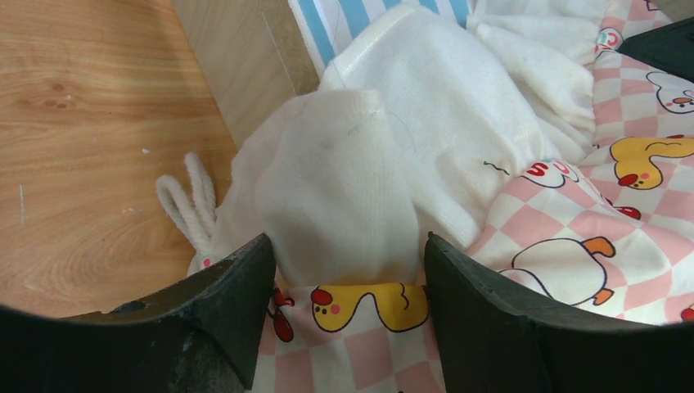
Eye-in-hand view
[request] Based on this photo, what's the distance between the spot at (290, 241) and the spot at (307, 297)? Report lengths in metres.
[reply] 0.020 metres
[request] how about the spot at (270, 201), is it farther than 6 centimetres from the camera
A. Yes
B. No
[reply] A.
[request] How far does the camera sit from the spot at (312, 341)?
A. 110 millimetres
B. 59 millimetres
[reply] A.
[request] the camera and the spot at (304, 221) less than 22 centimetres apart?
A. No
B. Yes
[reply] B.
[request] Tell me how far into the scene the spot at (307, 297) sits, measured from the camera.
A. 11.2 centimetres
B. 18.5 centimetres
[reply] A.
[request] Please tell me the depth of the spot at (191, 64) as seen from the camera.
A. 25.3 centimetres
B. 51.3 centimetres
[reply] A.
